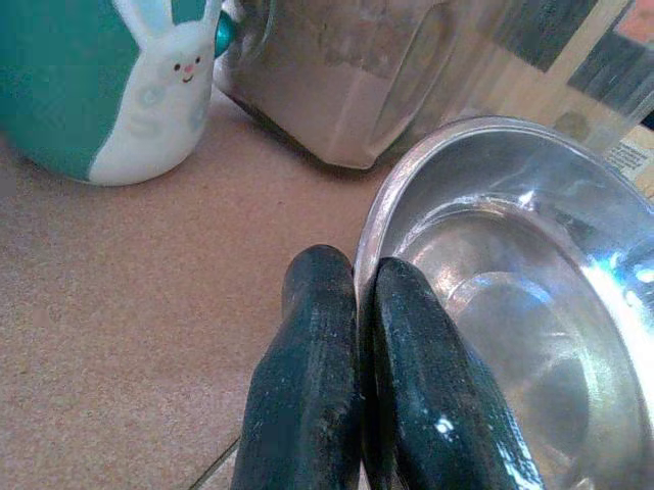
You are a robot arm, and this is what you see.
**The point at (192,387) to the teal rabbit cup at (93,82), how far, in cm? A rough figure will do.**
Best guess: 10 centimeters.

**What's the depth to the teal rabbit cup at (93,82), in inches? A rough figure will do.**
Maybe 5 inches.

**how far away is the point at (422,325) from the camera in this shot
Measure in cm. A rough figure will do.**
Close to 7 centimeters.

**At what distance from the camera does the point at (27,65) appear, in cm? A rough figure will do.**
It's 13 centimeters away.

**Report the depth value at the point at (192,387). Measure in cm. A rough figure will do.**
About 13 centimeters.

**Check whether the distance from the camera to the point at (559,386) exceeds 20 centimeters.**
nope

